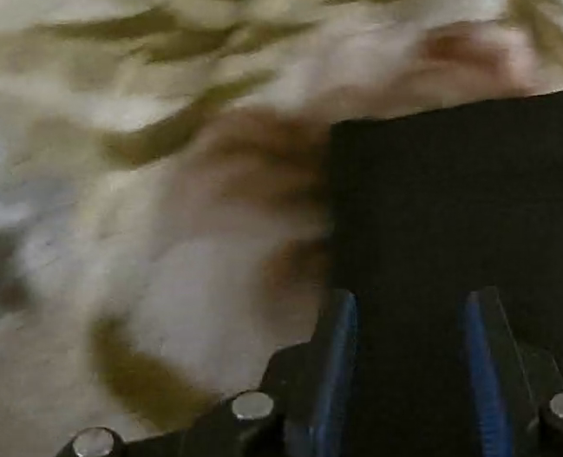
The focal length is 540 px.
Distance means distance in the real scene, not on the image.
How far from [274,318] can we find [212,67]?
0.118 m

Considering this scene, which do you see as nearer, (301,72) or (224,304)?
(224,304)

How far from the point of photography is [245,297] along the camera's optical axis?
16.6 cm

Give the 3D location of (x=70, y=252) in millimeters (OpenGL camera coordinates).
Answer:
(-68, -9, -161)

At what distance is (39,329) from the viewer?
143 millimetres

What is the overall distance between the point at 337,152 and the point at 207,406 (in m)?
0.102

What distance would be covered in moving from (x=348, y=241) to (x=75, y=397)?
9.8cm

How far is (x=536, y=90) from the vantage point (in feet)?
0.768

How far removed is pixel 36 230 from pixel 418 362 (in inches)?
4.86

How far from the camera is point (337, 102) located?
222 mm

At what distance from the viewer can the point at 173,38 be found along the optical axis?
22.8 cm

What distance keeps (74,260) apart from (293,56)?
0.135 meters

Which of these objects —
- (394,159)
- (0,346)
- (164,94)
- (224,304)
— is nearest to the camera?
(0,346)

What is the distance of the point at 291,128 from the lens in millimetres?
211

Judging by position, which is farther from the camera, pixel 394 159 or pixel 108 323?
pixel 394 159

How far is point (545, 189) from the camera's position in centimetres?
18.1

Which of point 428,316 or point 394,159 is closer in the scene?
point 428,316

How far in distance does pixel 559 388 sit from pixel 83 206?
0.493 ft

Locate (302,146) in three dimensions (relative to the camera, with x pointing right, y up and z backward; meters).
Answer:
(0.008, 0.032, -0.207)

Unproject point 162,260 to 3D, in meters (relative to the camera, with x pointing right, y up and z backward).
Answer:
(-0.039, -0.011, -0.170)

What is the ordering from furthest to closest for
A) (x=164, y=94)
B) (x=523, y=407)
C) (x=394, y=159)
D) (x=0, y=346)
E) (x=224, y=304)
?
(x=164, y=94) > (x=394, y=159) > (x=224, y=304) > (x=0, y=346) > (x=523, y=407)

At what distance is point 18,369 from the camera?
0.437ft

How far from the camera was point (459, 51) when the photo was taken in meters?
0.239
